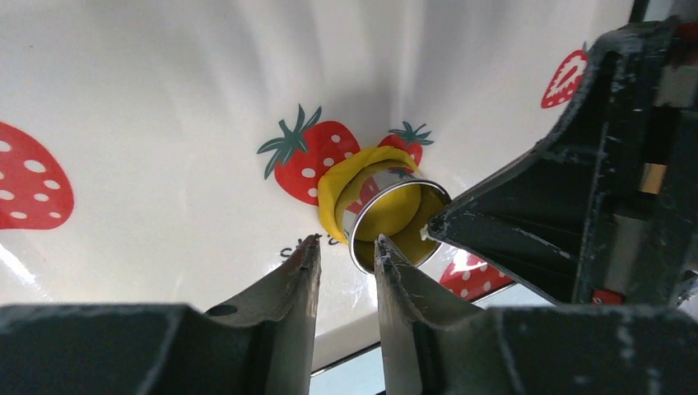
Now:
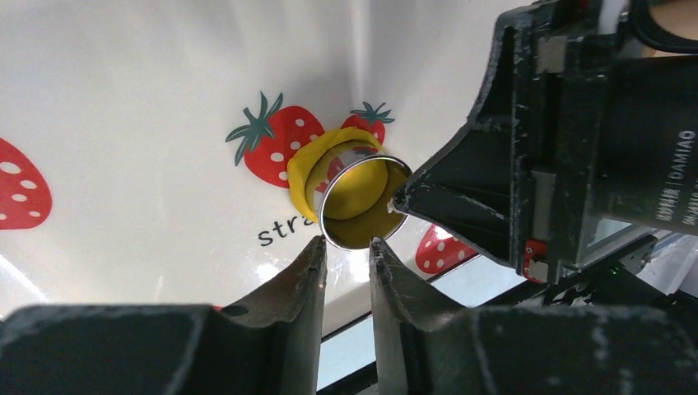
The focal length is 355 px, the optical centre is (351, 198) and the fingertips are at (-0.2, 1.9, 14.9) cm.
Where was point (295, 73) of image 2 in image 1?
[335, 87]
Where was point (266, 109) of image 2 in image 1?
[302, 123]
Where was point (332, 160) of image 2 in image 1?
[366, 179]
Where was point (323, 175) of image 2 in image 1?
[355, 195]
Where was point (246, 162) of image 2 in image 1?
[276, 176]
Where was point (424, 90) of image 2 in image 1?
[468, 111]
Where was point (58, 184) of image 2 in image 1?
[82, 186]
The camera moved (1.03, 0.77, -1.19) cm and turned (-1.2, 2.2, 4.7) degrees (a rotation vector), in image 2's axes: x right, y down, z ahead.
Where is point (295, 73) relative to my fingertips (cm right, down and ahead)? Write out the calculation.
Same point in image 1: (335, 87)
Lens distortion: small
Without the rotation = (335, 87) rotated by (1.2, -2.2, -4.7) degrees = (312, 81)
Shift in x = 312 − 295 = 17 px
Pixels from centre = 312 − 351 = -39 px
Depth = (focal length × move right − pixels from centre × move ahead) ÷ shift = (355 × 1.03 − (-39) × (-1.19)) ÷ 17 = (365.65 − 46.41) ÷ 17 = 319.24 ÷ 17 = 18.8 cm
Right of the camera = (x − centre x) × depth ÷ focal length = (295 − 351) × 18.8 ÷ 355 = -3.0 cm
Down from the camera = (y − centre y) × depth ÷ focal length = (73 − 198) × 18.8 ÷ 355 = -6.6 cm
Offset = (right, down, depth) − fingertips = (-3.0, -6.6, 18.8) − (-0.2, 1.9, 14.9) = (-2.8, -8.5, 3.9) cm
Is that point where the fingertips would close? no
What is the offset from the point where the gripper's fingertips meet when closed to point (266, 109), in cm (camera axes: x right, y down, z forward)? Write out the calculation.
Same point in image 1: (302, 123)
Lens distortion: small
Without the rotation = (302, 123) rotated by (1.2, -2.2, -4.7) degrees = (281, 120)
Shift in x = 281 − 266 = 15 px
Pixels from centre = 281 − 351 = -70 px
Depth = (focal length × move right − pixels from centre × move ahead) ÷ shift = (355 × 1.03 − (-70) × (-1.19)) ÷ 15 = (365.65 − 83.3) ÷ 15 = 282.35 ÷ 15 = 18.8 cm
Right of the camera = (x − centre x) × depth ÷ focal length = (266 − 351) × 18.8 ÷ 355 = -4.5 cm
Down from the camera = (y − centre y) × depth ÷ focal length = (109 − 198) × 18.8 ÷ 355 = -4.7 cm
Offset = (right, down, depth) − fingertips = (-4.5, -4.7, 18.8) − (-0.2, 1.9, 14.9) = (-4.3, -6.6, 3.9) cm
Is that point where the fingertips would close? no
